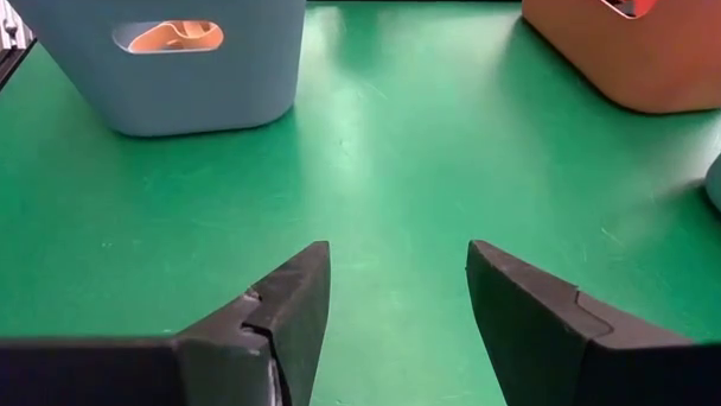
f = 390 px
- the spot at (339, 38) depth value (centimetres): 43
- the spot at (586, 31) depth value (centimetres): 38
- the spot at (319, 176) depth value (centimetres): 29
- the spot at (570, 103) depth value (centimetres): 38
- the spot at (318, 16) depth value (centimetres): 46
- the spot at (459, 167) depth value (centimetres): 31
